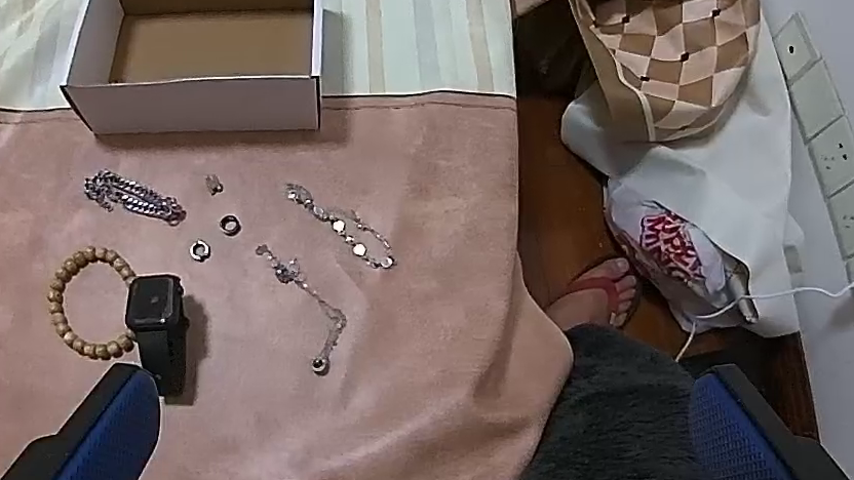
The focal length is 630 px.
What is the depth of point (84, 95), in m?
0.39
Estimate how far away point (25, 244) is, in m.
0.40
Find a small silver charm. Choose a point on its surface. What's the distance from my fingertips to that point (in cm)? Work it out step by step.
Where the fingertips would meet: pixel (429, 362), depth ≈ 12.9 cm
Small silver charm: pixel (340, 220), depth ≈ 43.4 cm
Forward = object depth − fingertip depth = 43.4 − 12.9 = 30.5 cm
Right of the fingertips ≈ -5.9 cm
Down from the fingertips ≈ -1.4 cm
Straight-line distance = √(forward² + right² + down²) = √(30.5² + (-5.9)² + (-1.4)²) = 31.1 cm
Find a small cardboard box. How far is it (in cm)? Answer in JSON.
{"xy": [209, 39], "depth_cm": 48.1}
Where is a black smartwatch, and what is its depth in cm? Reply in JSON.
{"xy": [158, 322], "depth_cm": 34.3}
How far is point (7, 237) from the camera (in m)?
0.39
